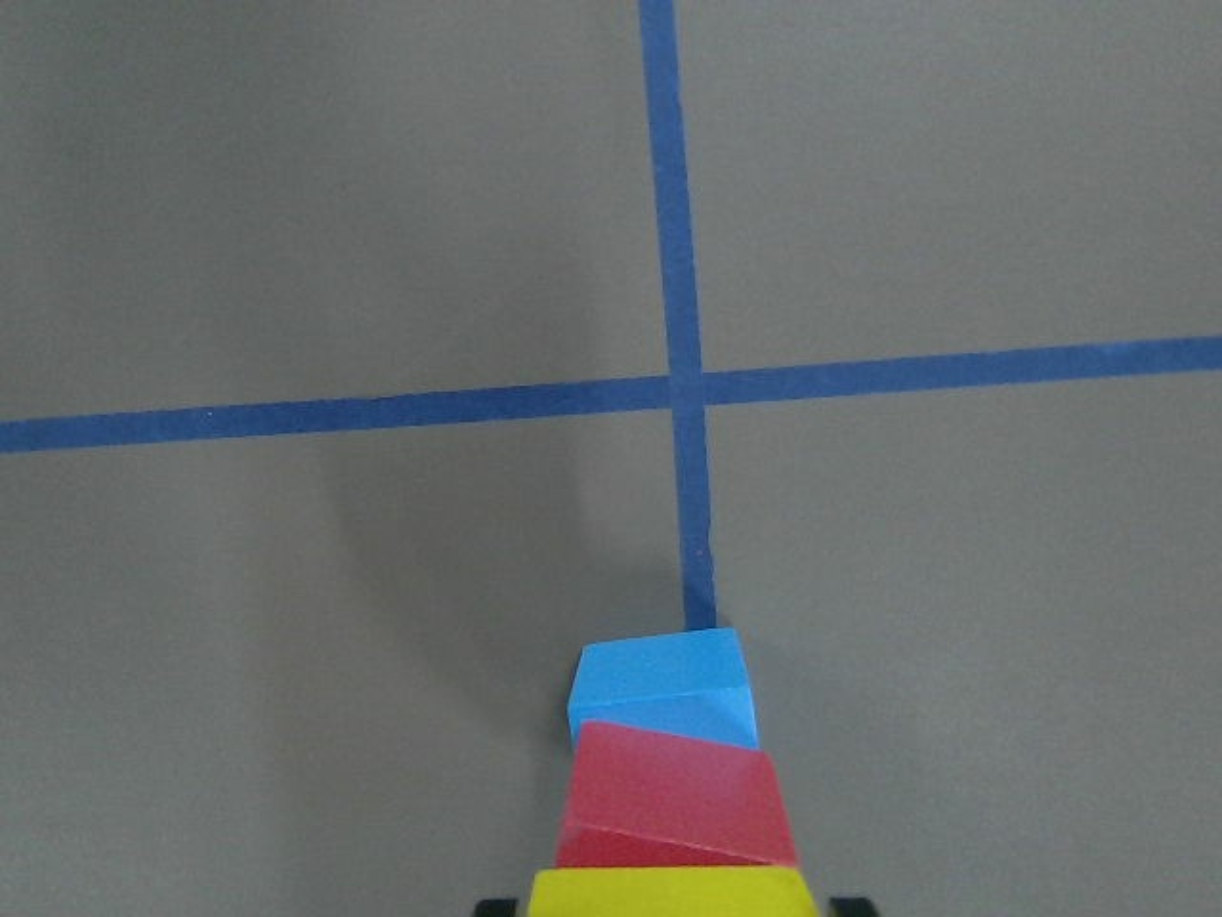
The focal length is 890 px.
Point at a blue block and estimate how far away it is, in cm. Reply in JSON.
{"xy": [663, 686], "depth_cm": 23.3}
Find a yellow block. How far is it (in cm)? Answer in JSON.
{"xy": [673, 891], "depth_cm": 15.7}
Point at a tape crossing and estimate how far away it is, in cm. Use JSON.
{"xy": [680, 392], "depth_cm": 26.7}
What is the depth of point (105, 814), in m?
0.294
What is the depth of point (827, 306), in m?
0.262
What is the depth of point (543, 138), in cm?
25.9
